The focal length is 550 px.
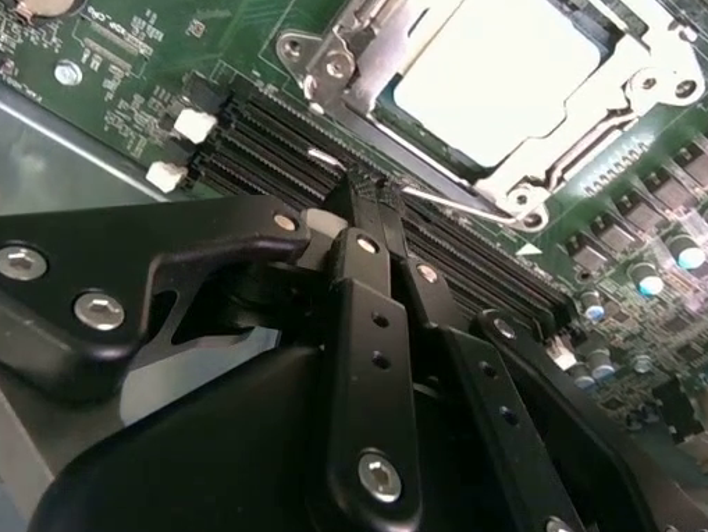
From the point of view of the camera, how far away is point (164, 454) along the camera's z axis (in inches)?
2.40

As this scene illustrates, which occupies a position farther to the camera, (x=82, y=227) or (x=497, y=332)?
(x=497, y=332)

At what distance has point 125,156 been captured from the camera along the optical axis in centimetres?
17.7

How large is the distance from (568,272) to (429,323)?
10.8 centimetres

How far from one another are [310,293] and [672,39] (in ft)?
0.38

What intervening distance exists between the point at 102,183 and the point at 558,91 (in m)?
0.14

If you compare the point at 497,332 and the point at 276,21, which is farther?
the point at 276,21

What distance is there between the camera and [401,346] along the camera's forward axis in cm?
9.1

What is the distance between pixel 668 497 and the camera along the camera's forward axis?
0.296 ft

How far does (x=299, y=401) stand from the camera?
0.08 metres

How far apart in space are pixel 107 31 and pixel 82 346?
0.401 feet

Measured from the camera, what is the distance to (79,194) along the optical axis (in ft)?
0.52

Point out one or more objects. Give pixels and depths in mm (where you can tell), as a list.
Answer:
- cpu cover [360, 10]: 139 mm
- thin wire locking lever [472, 208]

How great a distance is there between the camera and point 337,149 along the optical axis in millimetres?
170

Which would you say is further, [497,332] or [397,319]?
[497,332]

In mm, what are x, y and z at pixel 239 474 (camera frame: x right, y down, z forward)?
(-13, 24, 64)

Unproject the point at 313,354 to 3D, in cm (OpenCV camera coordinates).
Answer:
(-0.6, 1.4, 8.8)

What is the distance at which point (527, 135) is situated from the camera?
0.517ft
